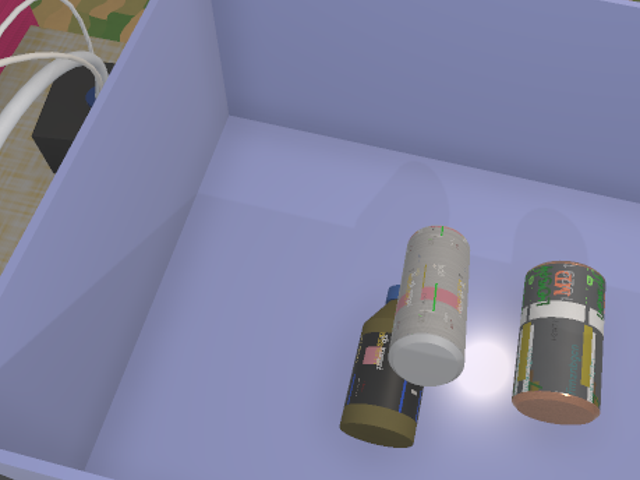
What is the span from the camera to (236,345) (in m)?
0.56

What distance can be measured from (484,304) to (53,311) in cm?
36.3

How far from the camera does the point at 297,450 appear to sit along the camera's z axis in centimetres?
51.3

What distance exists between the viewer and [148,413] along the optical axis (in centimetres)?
52.4

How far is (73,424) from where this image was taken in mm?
463

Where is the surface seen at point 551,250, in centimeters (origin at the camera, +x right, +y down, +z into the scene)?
(22.1, 1.0, 60.8)

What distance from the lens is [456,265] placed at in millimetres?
493

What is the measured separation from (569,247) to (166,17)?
0.41 metres

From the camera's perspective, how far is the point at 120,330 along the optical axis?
512 mm

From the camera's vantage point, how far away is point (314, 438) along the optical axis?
51.7 cm

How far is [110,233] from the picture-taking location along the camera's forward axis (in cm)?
45.5

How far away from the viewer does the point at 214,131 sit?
64.1 centimetres

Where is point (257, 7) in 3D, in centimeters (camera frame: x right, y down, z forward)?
(-5.3, -19.5, 54.6)

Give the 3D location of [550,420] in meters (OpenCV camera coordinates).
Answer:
(0.188, 0.148, 0.517)
